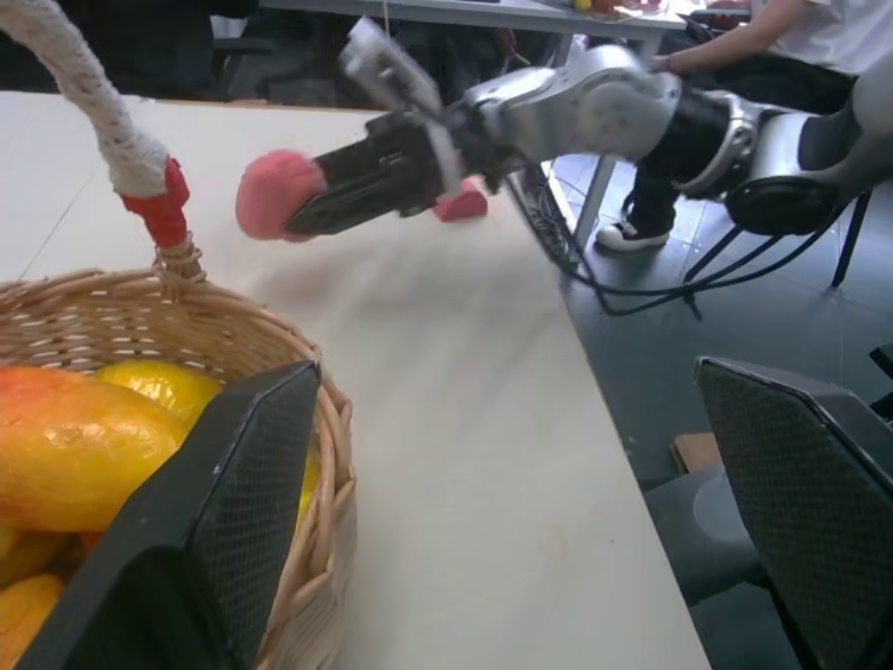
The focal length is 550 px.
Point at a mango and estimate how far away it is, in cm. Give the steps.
Location: (81, 438)
Opposite edges: (92, 378), (92, 531)
Size in pixels = 531 − 378 = 153 px
True size ≈ 6.0 cm
Depth = focal length × true size / size in pixels = 550 × 6.0 / 153 = 21.6 cm
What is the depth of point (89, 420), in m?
0.202
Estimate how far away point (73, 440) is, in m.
0.195
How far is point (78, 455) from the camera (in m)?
0.193
